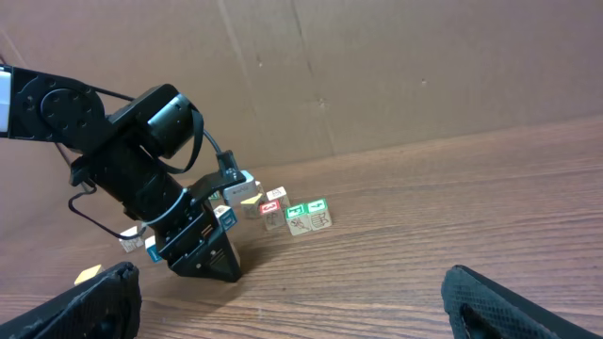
- How far do you reckon the cardboard wall at (396,75) is from the point at (395,125)?
- approximately 0.095 m
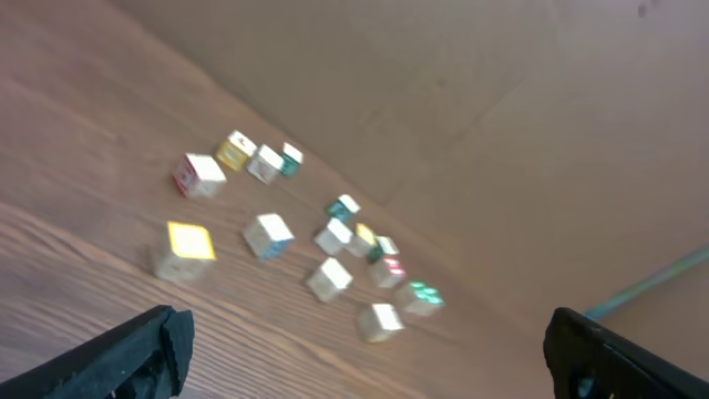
- How far do you reckon the point at (310,200) is from the yellow cube at (188,242)?
- approximately 0.257 m
